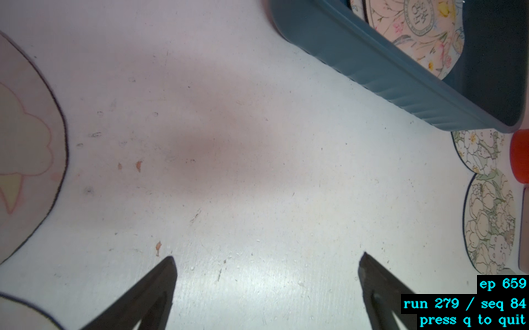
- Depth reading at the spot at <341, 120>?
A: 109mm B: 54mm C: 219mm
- C
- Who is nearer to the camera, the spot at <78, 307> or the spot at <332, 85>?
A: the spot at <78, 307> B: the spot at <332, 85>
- A
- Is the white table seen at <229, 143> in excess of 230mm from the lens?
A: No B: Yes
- A
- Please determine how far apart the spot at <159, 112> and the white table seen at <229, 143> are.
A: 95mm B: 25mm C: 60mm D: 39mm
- C
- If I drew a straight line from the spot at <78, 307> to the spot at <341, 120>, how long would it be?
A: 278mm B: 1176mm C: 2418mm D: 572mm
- A
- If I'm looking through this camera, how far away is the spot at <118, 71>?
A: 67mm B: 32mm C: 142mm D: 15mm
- C
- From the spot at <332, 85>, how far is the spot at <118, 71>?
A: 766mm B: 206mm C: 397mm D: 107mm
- B
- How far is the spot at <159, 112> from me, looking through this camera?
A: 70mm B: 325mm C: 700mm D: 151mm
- D
